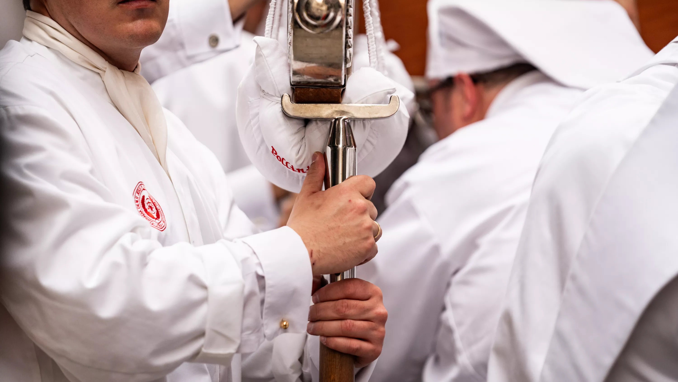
<question>Is the silver metal pole shaft @ (340, 165)'s width bigger than 9 cm?
A) Yes
B) No</question>
<answer>B) No</answer>
<question>Longest visible extent of the red embroidered emblem @ (149, 207)?
A) 6 cm
B) 13 cm</question>
<answer>A) 6 cm</answer>
<question>What's the spatial distance between the shirt cuff @ (283, 281) and the cream silk scarf @ (113, 79)?
A) 20 cm
B) 33 cm</question>
<answer>B) 33 cm</answer>
